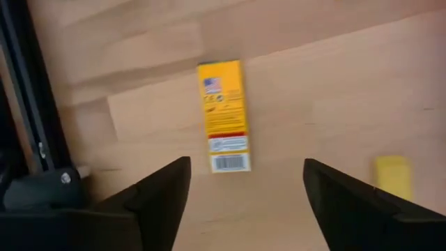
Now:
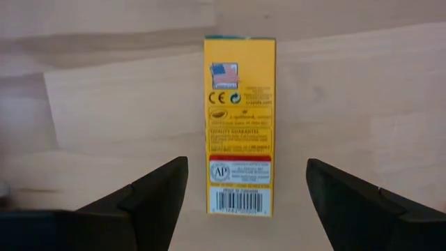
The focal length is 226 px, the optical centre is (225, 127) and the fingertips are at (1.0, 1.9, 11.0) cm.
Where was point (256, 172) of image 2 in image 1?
[237, 143]
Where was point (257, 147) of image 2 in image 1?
[236, 127]
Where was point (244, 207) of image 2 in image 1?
[233, 166]
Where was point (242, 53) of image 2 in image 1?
[220, 71]
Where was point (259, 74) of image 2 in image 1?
[231, 82]
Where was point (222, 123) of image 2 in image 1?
[213, 115]
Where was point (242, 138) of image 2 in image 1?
[226, 122]
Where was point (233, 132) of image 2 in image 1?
[220, 119]
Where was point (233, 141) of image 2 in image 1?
[221, 125]
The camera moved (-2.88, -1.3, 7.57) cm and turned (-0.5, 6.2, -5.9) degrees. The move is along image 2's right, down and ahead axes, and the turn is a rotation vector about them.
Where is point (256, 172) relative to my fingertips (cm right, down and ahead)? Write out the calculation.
Same point in image 1: (237, 143)
Lens distortion: small
Without the rotation = (237, 143) rotated by (0.5, -6.2, 5.9) degrees = (211, 141)
Disparity in x = 211 - 256 = -45 px
Pixels from centre = 211 - 225 = -14 px
Depth = (focal length * move right - pixels from centre * move ahead) / disparity = (226 * (-2.88) - (-14) * 7.57) / (-45) = (-650.88 - (-105.98)) / (-45) = -544.9 / (-45) = 12.1 cm
Right of the camera = (x - centre x) * depth / focal length = (256 - 225) * 12.1 / 226 = 1.7 cm
Down from the camera = (y - centre y) * depth / focal length = (172 - 127) * 12.1 / 226 = 2.4 cm
From the fingertips = (right, down, depth) - fingertips = (1.7, 2.4, 12.1) - (1.0, 1.9, 11.0) = (0.7, 0.5, 1.1) cm
Is that point where the fingertips would close? maybe
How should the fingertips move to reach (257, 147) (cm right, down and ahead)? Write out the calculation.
Same point in image 1: (236, 127)
Lens distortion: small
Without the rotation = (236, 127) rotated by (0.5, -6.2, 5.9) degrees = (212, 125)
Disparity in x = 212 - 257 = -45 px
Pixels from centre = 212 - 225 = -13 px
Depth = (focal length * move right - pixels from centre * move ahead) / disparity = (226 * (-2.88) - (-13) * 7.57) / (-45) = (-650.88 - (-98.41)) / (-45) = -552.47 / (-45) = 12.3 cm
Right of the camera = (x - centre x) * depth / focal length = (257 - 225) * 12.3 / 226 = 1.7 cm
Down from the camera = (y - centre y) * depth / focal length = (147 - 127) * 12.3 / 226 = 1.1 cm
From the fingertips = (right, down, depth) - fingertips = (1.7, 1.1, 12.3) - (1.0, 1.9, 11.0) = (0.7, -0.8, 1.3) cm
Is that point where the fingertips would close? no
